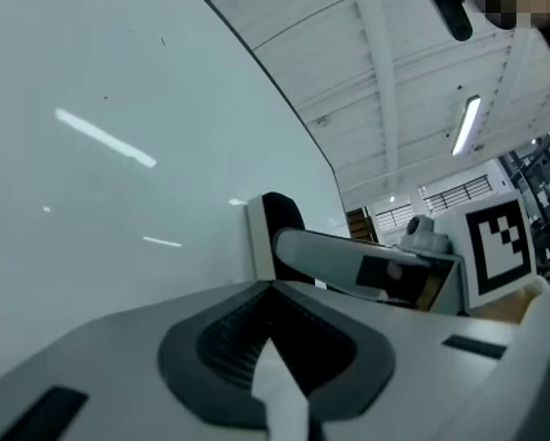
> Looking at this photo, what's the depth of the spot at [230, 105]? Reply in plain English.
The distance between the lens and the spot at [230, 105] is 21.7 centimeters.
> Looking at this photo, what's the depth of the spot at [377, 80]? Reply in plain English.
The distance between the lens and the spot at [377, 80] is 141.3 centimeters.
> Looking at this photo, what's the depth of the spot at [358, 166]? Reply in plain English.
The distance between the lens and the spot at [358, 166] is 273.1 centimeters.
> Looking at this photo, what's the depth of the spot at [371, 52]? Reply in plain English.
The distance between the lens and the spot at [371, 52] is 116.9 centimeters.
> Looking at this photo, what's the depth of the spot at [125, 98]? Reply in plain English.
The distance between the lens and the spot at [125, 98] is 9.9 centimeters.
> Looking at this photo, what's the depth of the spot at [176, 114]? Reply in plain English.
The distance between the lens and the spot at [176, 114] is 13.9 centimeters.
